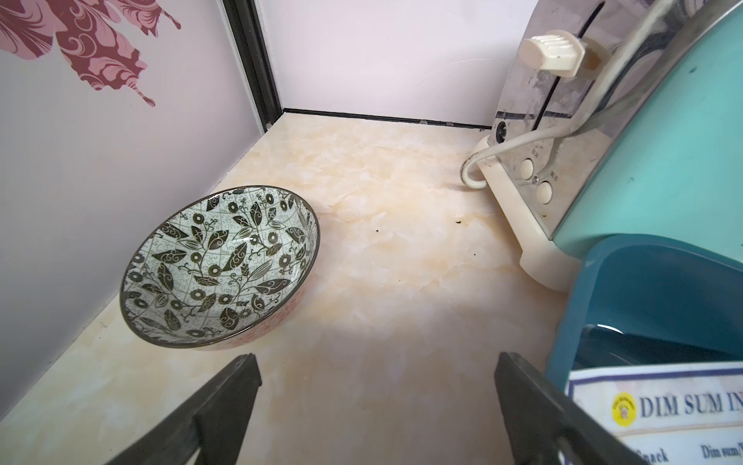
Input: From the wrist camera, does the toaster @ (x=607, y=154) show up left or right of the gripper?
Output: right
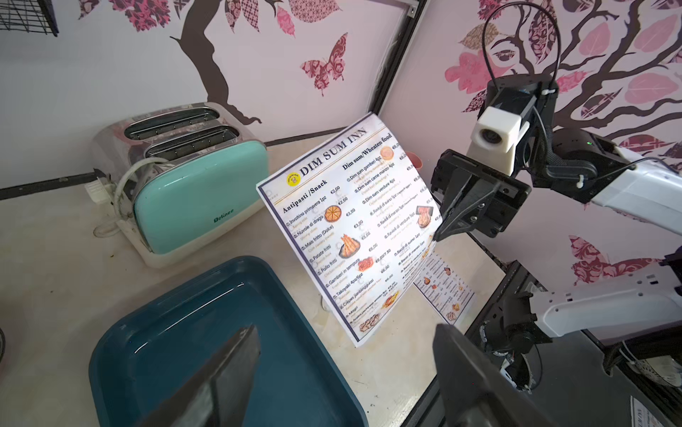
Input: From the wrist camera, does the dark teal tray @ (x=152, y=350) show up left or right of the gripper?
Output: left
